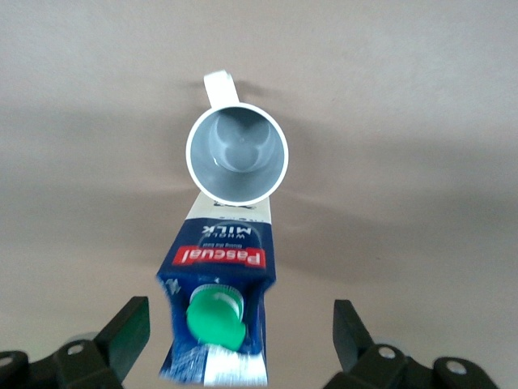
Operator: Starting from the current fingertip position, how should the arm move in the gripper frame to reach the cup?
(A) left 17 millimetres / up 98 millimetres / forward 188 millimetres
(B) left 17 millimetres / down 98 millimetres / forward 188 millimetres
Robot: A
